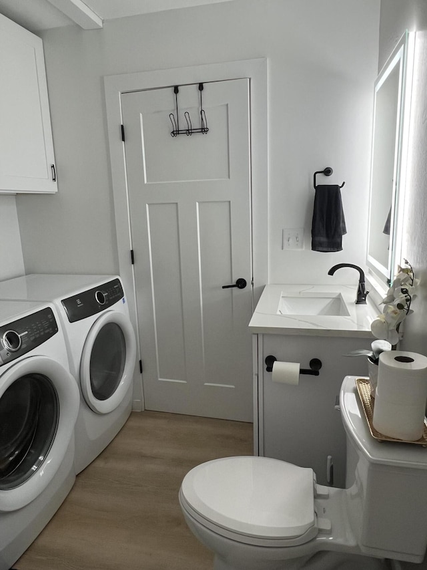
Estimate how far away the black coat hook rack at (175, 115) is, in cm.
231.1
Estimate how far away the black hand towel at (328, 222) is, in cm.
217.0
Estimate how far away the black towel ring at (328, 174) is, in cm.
220.7
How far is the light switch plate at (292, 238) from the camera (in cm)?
233.4
